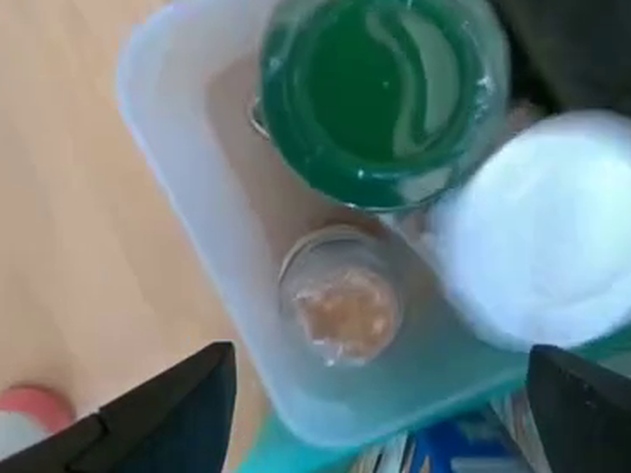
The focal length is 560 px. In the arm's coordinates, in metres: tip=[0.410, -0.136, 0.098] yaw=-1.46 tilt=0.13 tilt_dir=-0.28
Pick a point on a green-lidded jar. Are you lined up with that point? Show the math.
Green-lidded jar: at (384, 53)
Where the gripper would land: (364, 296)
Error right in the picture ~ -0.003 m
Error up in the picture ~ 0.058 m
Picture right, in the arm's axes = (cos(yaw), sin(yaw)) = (cos(-1.46), sin(-1.46)) = (0.111, -0.994)
Picture up, in the arm's axes = (-sin(yaw), cos(yaw)) = (0.994, 0.111)
Move = error right * picture right + error up * picture up = -0.003 * (0.111, -0.994) + 0.058 * (0.994, 0.111) = (0.057, 0.009) m
New position = tip + move = (0.410, -0.136) + (0.057, 0.009) = (0.467, -0.127) m
Distance to move = sqrt(0.057**2 + 0.009**2) = 0.058 m
Lined up (within 0.02 m)? 0.058 >= 0.02, so no
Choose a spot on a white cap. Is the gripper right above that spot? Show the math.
White cap: at (561, 228)
Where the gripper would land: (364, 296)
Error right in the picture ~ 0.031 m
Error up in the picture ~ 0.028 m
Picture right, in the arm's axes = (cos(yaw), sin(yaw)) = (cos(-1.46), sin(-1.46)) = (0.111, -0.994)
Picture up, in the arm's axes = (-sin(yaw), cos(yaw)) = (0.994, 0.111)
Move = error right * picture right + error up * picture up = 0.031 * (0.111, -0.994) + 0.028 * (0.994, 0.111) = (0.031, -0.028) m
New position = tip + move = (0.410, -0.136) + (0.031, -0.028) = (0.441, -0.164) m
Distance to move = sqrt(0.031**2 + (-0.028)**2) = 0.042 m
Lined up (within 0.02 m)? 0.042 >= 0.02, so no
